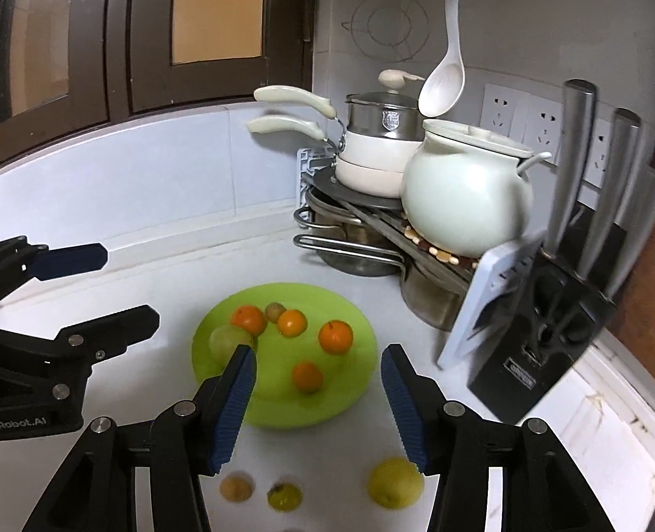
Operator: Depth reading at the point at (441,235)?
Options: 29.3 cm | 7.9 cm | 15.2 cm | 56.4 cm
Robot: 29.3 cm
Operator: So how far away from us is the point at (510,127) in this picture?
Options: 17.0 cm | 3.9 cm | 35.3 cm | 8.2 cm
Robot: 35.3 cm
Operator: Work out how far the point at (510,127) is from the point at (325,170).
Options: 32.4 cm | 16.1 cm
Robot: 32.4 cm
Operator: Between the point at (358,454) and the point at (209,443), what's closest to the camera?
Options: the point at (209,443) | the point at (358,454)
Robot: the point at (209,443)
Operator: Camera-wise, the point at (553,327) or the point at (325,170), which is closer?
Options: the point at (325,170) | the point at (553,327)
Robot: the point at (553,327)
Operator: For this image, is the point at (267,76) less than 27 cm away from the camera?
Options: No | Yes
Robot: No
